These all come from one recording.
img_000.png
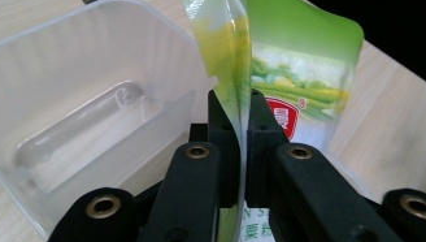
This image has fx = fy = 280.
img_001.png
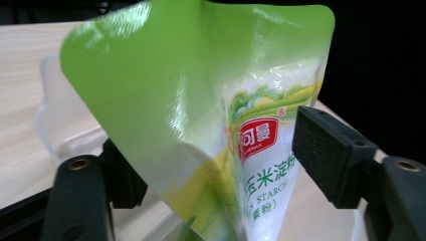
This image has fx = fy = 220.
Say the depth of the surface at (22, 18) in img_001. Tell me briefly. Somewhere near 109.5 cm.
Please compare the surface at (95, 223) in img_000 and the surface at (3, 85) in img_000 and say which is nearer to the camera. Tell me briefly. The closer one is the surface at (95, 223) in img_000.
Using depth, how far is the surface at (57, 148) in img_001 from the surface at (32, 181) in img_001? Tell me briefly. roughly 3.4 cm
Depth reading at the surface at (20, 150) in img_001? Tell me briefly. It's 19.4 cm away.
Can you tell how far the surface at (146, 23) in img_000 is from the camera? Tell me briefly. Maybe 21.9 cm.
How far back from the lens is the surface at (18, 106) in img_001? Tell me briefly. I'd estimate 22.0 cm.
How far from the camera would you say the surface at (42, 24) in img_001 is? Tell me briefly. Somewhere near 31.4 cm.
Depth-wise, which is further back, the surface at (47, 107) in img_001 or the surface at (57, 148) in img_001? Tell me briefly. Farther: the surface at (57, 148) in img_001
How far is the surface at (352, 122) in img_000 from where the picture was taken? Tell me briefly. Depth: 32.5 cm.
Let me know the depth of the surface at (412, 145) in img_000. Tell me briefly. It's 32.5 cm away.
